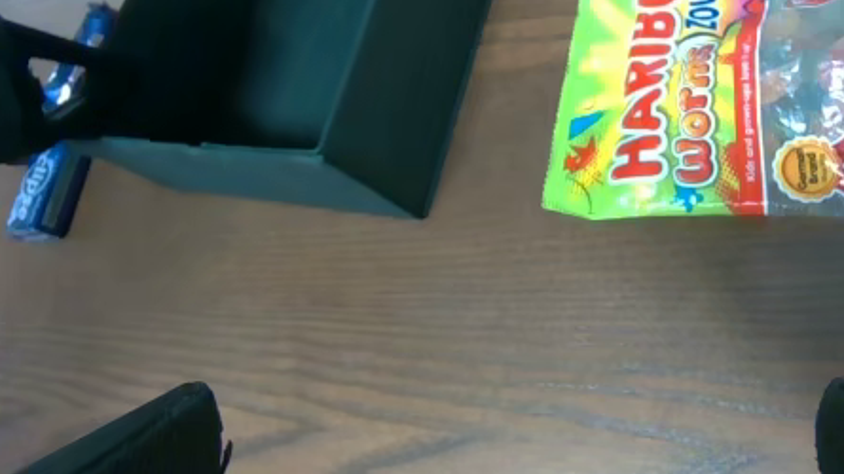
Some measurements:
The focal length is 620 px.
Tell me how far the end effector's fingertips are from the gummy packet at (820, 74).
Around 19.8 cm
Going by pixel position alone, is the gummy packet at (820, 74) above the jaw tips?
Yes
